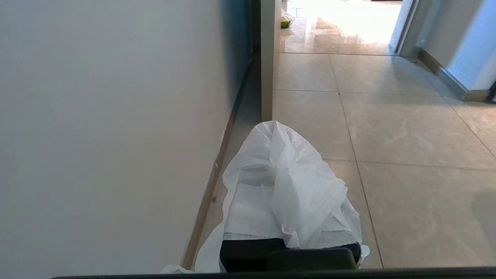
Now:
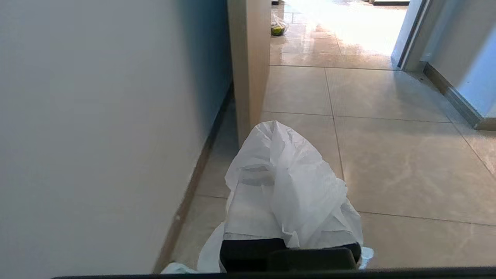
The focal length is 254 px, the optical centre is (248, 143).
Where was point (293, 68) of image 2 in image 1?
[300, 54]
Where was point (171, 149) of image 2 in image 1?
[213, 106]
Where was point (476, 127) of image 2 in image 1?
[463, 99]
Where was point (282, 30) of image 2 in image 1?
[288, 23]
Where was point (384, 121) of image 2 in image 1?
[383, 95]
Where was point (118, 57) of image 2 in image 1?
[191, 20]
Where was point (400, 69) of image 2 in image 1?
[396, 54]
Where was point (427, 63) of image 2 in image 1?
[420, 49]
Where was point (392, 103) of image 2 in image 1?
[390, 81]
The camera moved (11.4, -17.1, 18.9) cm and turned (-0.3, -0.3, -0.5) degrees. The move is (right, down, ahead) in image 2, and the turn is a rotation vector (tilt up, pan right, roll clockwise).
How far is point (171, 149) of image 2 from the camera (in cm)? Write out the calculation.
In image 1: (213, 106)
Lens distortion: small
With the camera's turn undone = (213, 106) rotated by (0.3, 0.3, 0.5) degrees = (215, 104)
Disparity in y = 104 − 149 = -45 px
Pixels from centre = 104 − 143 = -39 px
Depth = (focal length × move down − pixels from centre × move ahead) ÷ disparity = (254 × (-17.1) − (-39) × 18.9) ÷ (-45) = (-4343.4 − (-737.1)) ÷ (-45) = -3606.3 ÷ (-45) = 80.1 cm
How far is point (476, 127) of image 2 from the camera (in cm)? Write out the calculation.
In image 1: (463, 99)
Lens distortion: small
With the camera's turn undone = (463, 99) rotated by (0.3, 0.3, 0.5) degrees = (466, 99)
Disparity in y = 99 − 127 = -28 px
Pixels from centre = 99 − 143 = -44 px
Depth = (focal length × move down − pixels from centre × move ahead) ÷ disparity = (254 × (-17.1) − (-44) × 18.9) ÷ (-28) = (-4343.4 − (-831.6)) ÷ (-28) = -3511.8 ÷ (-28) = 125.4 cm
